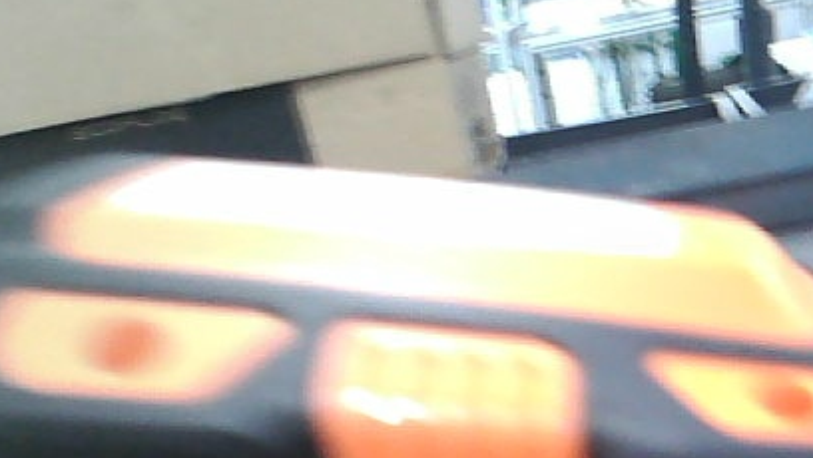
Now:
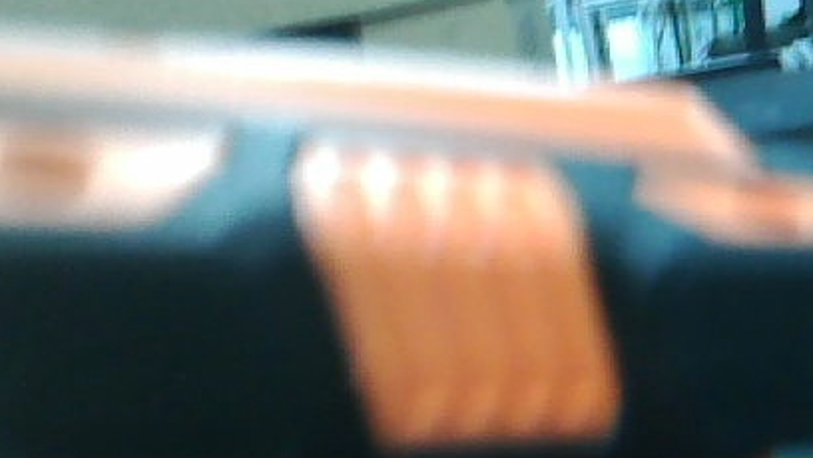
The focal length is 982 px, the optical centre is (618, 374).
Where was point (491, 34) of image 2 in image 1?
[427, 94]
